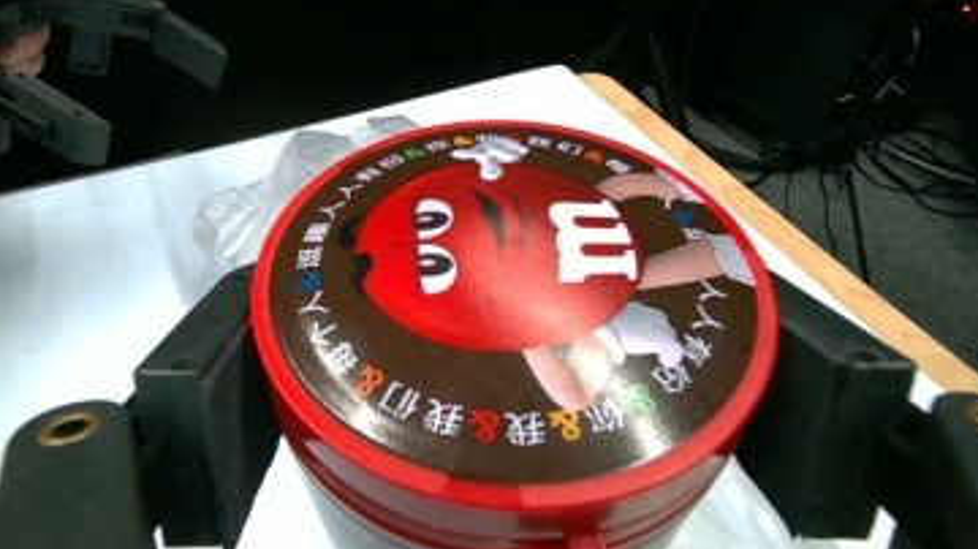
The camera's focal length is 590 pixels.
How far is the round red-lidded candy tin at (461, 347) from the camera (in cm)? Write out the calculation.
Physical size ≈ 6.0 cm
Opposite edges: (262, 347), (775, 347)
Size in pixels = 775 − 262 = 513 px
Distance = focal length × physical size ÷ size in pixels = 590 × 6.0 ÷ 513 = 6.9 cm
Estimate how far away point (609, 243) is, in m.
0.079
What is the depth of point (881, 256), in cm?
134.1
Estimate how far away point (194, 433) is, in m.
0.064
